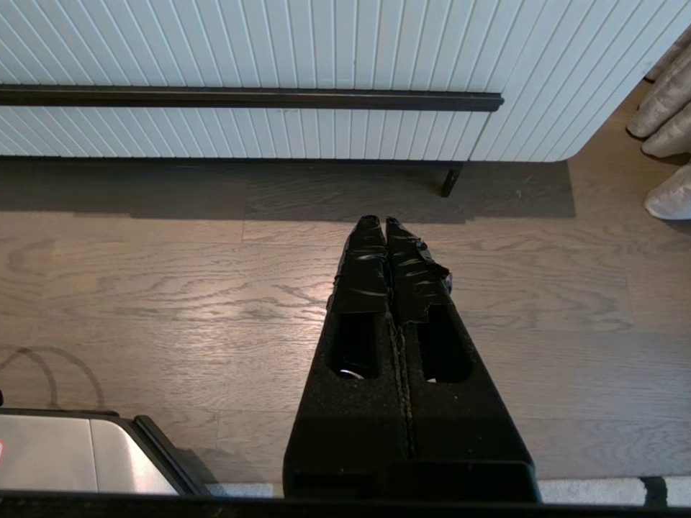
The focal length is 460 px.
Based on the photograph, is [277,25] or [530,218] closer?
[277,25]

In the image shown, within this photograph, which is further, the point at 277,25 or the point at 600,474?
the point at 600,474

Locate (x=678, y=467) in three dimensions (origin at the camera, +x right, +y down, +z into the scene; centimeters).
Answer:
(45.7, 28.7, 63.1)

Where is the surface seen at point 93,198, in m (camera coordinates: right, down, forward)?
(-0.434, -0.103, 0.784)

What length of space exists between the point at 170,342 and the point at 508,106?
1.877 ft

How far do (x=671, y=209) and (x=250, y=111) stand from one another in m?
0.676

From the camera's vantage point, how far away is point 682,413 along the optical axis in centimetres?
65.9

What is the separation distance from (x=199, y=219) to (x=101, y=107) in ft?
0.823

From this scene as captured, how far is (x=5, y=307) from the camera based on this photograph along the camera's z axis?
72.1cm

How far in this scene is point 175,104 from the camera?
536mm

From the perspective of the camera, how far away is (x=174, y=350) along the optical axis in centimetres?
69.5

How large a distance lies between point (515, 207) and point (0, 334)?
850 millimetres

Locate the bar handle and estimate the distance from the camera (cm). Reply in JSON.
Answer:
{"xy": [241, 98], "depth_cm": 52.6}

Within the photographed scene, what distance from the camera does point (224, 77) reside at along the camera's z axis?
1.671 ft

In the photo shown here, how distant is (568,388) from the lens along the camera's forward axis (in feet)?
2.207

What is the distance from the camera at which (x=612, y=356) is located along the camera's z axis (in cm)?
68.9

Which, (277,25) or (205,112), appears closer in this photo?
(277,25)

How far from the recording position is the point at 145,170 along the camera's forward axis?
0.800 m
